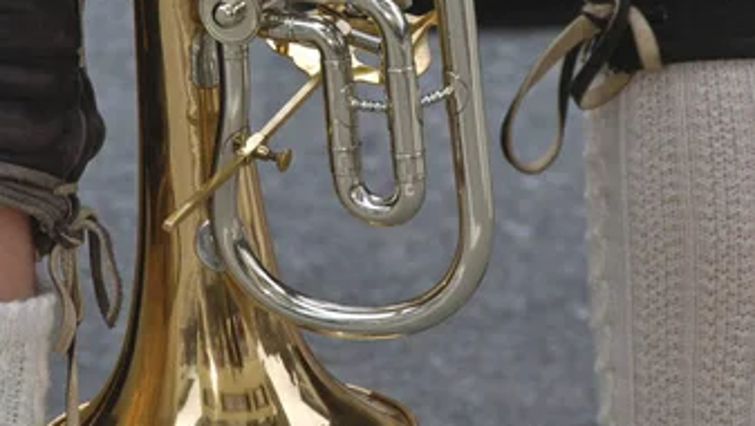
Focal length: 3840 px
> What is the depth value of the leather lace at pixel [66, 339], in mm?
1301 mm.
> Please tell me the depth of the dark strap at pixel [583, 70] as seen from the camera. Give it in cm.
139.1 cm.
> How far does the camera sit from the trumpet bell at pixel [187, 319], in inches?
55.7 in.
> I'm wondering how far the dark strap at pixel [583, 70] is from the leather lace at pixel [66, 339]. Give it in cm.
22.2 cm.
